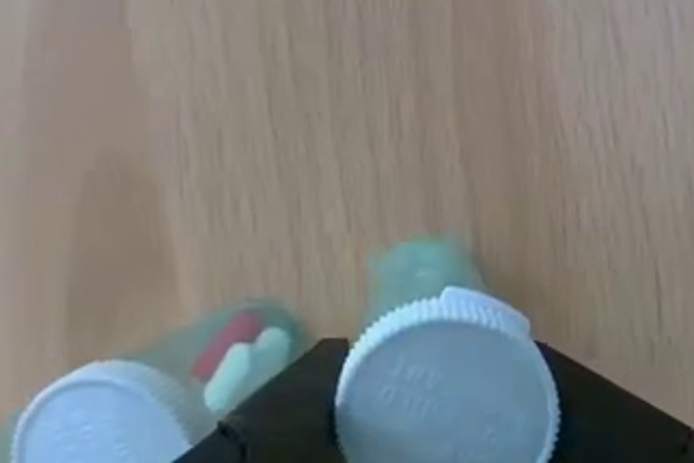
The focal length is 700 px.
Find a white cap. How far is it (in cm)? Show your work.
Position in the image: (445, 388)
Edges: (343, 448), (548, 369)
Span in pixels = √((548 − 343)² + (448 − 369)²) = 220 px
Actual span ≈ 2.6 cm
Depth = focal length × actual span ÷ span in pixels = 700 × 2.6 ÷ 220 = 8.3 cm
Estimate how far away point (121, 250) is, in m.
0.151
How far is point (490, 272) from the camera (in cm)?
14.1
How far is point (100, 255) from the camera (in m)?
0.151
